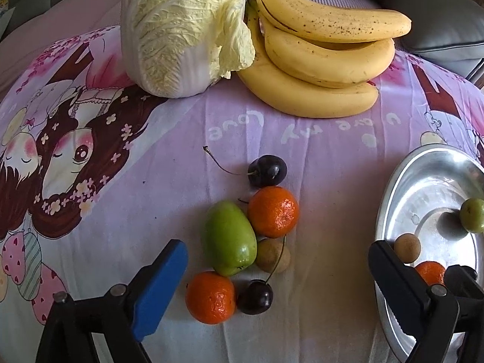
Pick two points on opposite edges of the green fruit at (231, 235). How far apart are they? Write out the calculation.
Real size ≈ 3.5 cm
Edges: (204, 251), (250, 224)
Apparent size = √((250 - 204)² + (251 - 224)²) = 53 px
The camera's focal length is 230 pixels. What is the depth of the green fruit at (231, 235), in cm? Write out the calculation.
Depth = focal length · real size / apparent size = 230 · 3.5 / 53 = 15.2 cm
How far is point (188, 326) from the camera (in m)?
0.133
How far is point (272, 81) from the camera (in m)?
0.199
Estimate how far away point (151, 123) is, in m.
0.199
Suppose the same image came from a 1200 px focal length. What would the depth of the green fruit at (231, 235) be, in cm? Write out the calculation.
Depth = focal length · real size / apparent size = 1200 · 3.5 / 53 = 79.2 cm
